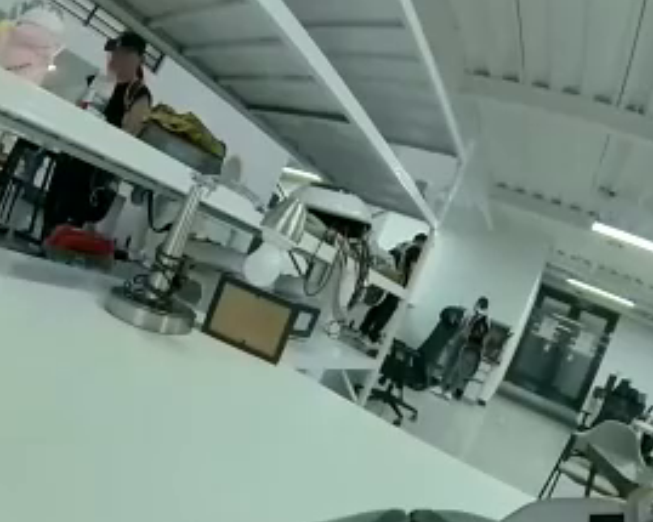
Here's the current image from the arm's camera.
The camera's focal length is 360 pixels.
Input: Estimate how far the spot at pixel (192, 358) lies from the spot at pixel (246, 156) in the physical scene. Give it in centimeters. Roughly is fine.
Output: 405
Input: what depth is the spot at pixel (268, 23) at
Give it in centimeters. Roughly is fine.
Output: 78
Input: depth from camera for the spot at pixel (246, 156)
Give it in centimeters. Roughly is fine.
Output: 426
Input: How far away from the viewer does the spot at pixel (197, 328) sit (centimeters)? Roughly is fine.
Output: 65
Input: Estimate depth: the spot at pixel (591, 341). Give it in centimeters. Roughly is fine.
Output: 374
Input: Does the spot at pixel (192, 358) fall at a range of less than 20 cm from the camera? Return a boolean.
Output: False
